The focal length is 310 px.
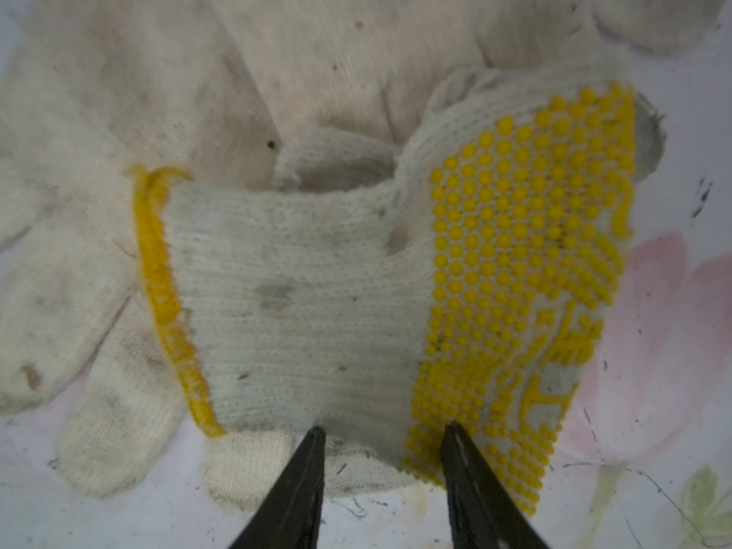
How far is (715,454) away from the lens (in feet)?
0.457

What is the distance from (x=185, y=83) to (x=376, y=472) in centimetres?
13.4

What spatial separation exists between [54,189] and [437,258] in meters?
0.106

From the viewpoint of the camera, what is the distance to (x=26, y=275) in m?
0.095

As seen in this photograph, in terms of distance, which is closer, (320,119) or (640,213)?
(320,119)

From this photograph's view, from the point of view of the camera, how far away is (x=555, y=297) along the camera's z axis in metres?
0.071

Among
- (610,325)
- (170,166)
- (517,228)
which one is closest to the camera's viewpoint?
(517,228)

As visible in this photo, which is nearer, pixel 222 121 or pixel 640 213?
pixel 222 121

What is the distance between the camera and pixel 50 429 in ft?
0.372

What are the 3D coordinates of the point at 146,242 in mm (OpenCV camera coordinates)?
(-45, -6, 65)

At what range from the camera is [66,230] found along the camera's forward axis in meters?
0.092

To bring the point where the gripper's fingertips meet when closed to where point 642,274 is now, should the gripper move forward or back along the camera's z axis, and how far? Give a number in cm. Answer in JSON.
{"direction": "forward", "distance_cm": 1.7}

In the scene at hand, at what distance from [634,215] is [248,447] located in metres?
0.163

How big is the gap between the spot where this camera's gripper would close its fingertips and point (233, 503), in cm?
7.1

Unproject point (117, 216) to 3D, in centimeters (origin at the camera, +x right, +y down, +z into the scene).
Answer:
(-7.1, -1.6, 9.2)

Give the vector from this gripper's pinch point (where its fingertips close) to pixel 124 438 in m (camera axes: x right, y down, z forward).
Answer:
(-0.089, 0.004, 0.015)

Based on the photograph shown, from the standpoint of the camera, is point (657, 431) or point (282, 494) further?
point (657, 431)

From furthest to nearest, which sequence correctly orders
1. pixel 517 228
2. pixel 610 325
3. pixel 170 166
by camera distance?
pixel 610 325
pixel 170 166
pixel 517 228

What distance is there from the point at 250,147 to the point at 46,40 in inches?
2.10

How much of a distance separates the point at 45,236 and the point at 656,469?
0.251 metres

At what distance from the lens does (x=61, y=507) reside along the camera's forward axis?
0.121 meters

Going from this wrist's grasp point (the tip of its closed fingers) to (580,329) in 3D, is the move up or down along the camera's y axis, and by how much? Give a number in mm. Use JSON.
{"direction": "up", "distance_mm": 36}

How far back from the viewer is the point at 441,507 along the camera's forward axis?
0.443 feet

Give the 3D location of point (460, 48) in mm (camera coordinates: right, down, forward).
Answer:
(24, -54, 76)

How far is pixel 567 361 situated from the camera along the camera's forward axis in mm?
78

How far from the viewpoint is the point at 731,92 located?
99 millimetres

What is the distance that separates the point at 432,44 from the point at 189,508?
170mm
